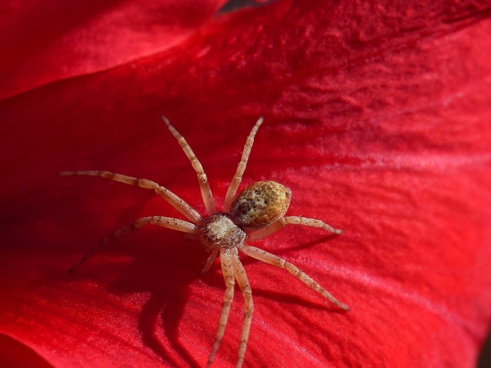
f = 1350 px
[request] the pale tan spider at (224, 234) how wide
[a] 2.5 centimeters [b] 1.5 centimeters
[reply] [b]
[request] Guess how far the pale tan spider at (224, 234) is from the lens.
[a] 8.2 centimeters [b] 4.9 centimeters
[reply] [a]
